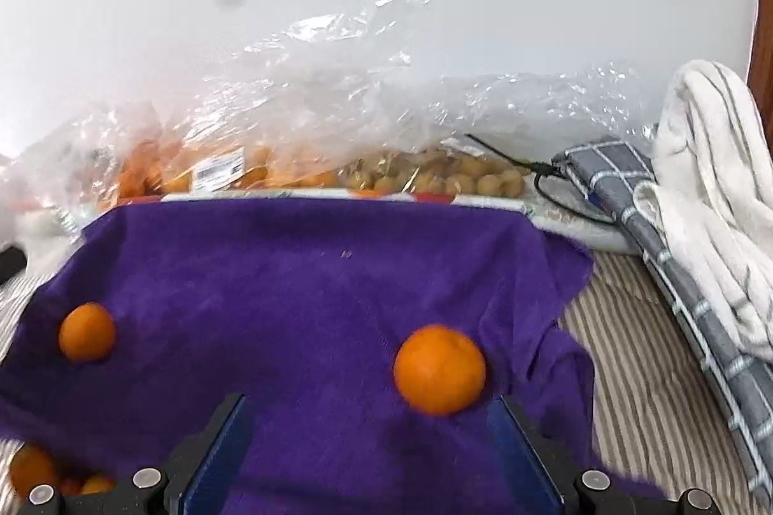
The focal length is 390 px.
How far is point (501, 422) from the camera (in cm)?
9.9
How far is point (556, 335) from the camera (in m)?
0.17
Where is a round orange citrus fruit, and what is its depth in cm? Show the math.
Pixel: (437, 368)
Edges: (398, 351), (481, 392)
Span in pixels = sqrt((481 - 398)^2 + (392 - 351)^2) = 93 px
True span: about 4.2 cm
Depth = focal length * true span / span in pixels = 390 * 4.2 / 93 = 17.6 cm
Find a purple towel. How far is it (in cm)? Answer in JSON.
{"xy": [289, 302], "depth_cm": 24.4}
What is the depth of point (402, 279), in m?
0.25
